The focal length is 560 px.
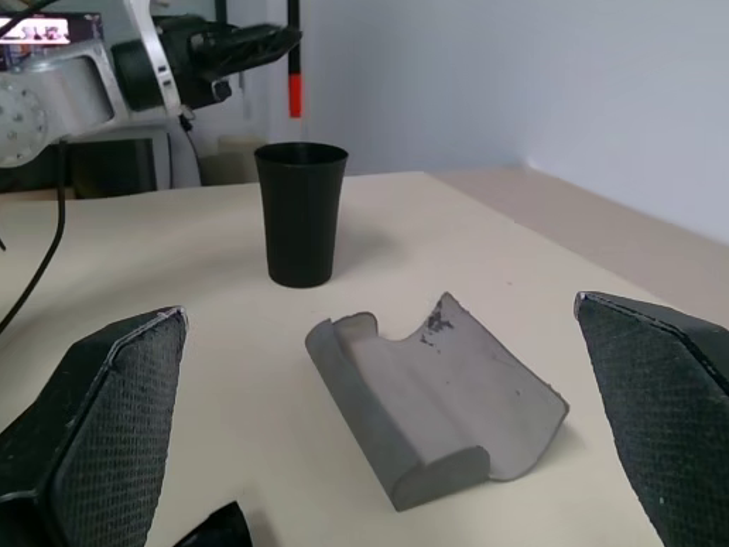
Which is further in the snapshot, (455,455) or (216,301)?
(216,301)

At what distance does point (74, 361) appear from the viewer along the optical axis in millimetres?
69

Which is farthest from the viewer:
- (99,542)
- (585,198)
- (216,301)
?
(585,198)

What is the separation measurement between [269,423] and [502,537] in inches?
5.65

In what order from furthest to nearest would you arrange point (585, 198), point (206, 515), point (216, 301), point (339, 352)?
point (585, 198)
point (216, 301)
point (339, 352)
point (206, 515)

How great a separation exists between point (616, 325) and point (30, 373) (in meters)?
0.378

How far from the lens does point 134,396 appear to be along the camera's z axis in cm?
7.4

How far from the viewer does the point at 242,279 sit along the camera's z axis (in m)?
0.503

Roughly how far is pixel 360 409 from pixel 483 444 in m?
0.075

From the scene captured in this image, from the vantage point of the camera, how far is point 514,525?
0.913 feet

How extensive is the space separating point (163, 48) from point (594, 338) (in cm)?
37.2

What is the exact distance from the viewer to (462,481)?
291mm

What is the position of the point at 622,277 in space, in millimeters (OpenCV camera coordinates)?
(251, 4, 561)

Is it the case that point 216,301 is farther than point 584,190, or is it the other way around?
point 584,190

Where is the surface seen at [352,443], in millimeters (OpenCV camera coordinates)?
(-7, 98, 323)

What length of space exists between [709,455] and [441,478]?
22.9 cm

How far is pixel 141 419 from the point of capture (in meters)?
0.076

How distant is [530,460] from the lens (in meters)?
0.314

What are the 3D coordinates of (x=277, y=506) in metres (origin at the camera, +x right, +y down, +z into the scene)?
(-0.043, 0.117, 0.277)

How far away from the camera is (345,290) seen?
1.632 ft

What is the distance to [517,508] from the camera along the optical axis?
11.34 inches

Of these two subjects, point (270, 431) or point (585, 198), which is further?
point (585, 198)

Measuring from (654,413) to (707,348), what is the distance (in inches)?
0.50
